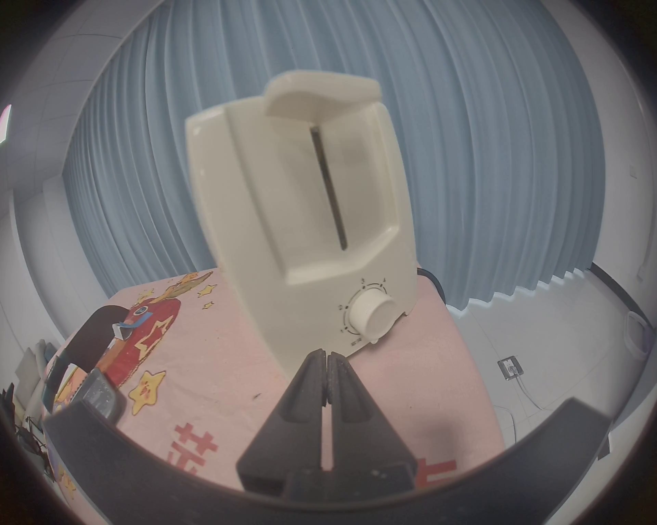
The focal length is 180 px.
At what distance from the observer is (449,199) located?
720mm

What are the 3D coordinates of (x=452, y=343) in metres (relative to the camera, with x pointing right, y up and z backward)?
(0.090, -0.059, -0.105)

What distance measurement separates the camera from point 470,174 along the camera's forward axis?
632 mm

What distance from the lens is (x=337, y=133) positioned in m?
0.080

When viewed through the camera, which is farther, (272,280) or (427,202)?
(427,202)

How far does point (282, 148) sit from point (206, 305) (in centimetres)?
26.2

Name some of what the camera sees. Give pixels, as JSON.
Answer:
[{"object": "lever", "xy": [321, 94]}]

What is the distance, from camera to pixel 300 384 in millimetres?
64

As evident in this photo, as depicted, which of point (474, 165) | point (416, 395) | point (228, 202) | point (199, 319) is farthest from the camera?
point (474, 165)

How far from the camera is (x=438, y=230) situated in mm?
785

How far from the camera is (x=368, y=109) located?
3.20 inches

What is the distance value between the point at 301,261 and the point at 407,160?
82.7 centimetres

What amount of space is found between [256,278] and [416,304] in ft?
0.450

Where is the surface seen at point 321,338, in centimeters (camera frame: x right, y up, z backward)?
(-0.4, -4.4, -9.7)

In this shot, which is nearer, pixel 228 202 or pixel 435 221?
pixel 228 202

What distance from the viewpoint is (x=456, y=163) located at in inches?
24.87

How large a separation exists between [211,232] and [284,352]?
71 mm

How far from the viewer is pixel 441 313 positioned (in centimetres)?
13.1
